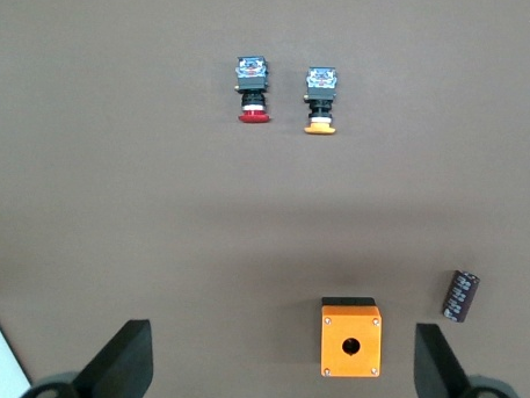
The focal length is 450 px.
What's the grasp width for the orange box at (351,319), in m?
approximately 0.072 m
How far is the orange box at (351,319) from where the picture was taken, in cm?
approximately 54.3 cm
